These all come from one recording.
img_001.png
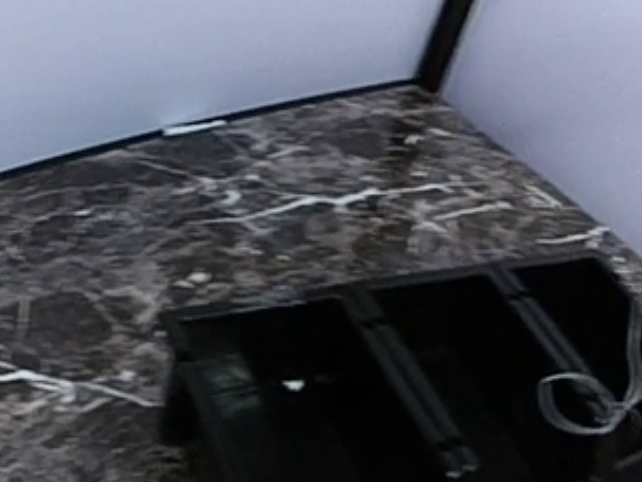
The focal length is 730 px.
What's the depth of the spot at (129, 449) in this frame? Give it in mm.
401 mm
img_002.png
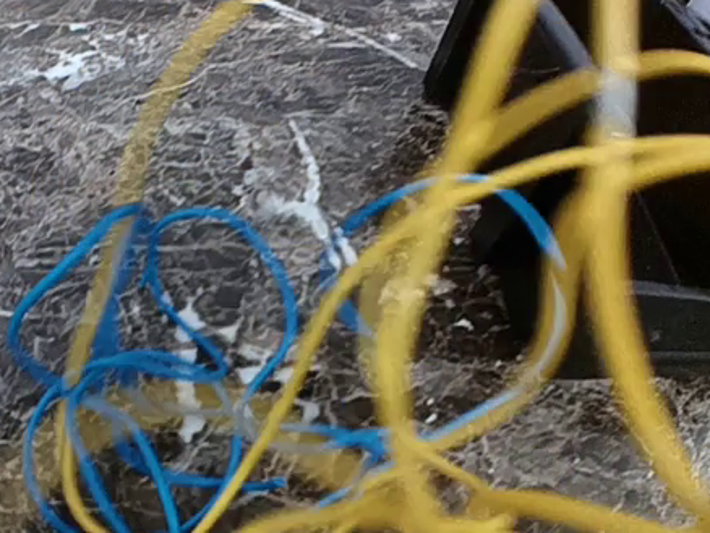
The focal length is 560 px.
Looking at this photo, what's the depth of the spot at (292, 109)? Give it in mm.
214 mm
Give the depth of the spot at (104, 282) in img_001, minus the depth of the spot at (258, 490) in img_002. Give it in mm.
371 mm
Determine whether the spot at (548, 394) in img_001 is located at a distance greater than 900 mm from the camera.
no
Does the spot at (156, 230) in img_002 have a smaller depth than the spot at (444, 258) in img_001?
yes
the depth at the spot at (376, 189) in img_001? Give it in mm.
681 mm
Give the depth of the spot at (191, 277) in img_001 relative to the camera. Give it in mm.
525 mm
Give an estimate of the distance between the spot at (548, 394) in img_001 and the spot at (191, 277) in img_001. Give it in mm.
264 mm
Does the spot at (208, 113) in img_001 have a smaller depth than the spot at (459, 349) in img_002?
no
